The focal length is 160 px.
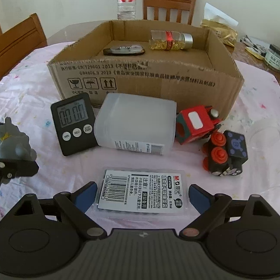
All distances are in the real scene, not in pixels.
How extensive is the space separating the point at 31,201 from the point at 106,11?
4.666ft

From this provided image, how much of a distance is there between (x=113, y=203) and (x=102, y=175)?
0.123 feet

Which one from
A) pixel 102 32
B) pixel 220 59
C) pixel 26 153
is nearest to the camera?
pixel 26 153

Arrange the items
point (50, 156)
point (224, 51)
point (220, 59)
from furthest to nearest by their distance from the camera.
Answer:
point (220, 59) → point (224, 51) → point (50, 156)

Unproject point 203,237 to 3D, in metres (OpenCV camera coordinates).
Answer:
(0.025, 0.038, 0.052)

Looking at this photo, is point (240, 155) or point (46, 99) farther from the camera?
point (46, 99)

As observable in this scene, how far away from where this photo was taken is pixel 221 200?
0.081 metres

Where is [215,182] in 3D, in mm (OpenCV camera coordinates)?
(83, 47, 162)

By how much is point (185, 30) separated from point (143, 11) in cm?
91.8

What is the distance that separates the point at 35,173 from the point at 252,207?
0.572 ft

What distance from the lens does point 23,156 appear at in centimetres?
12.4

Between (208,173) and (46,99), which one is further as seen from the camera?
(46,99)

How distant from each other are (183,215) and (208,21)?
56.4 cm

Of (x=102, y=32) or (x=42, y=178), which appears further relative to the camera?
(x=102, y=32)

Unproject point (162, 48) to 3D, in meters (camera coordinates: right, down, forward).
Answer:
(0.048, -0.197, 0.306)

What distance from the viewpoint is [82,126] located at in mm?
182

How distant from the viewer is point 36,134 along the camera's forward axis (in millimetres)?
201

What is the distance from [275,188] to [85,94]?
27.5cm

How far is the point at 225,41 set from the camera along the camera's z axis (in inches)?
15.84

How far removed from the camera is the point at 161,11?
35.55 inches

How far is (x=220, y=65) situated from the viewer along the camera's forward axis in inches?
9.08

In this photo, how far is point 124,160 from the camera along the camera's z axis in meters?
0.179

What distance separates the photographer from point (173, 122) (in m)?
0.159
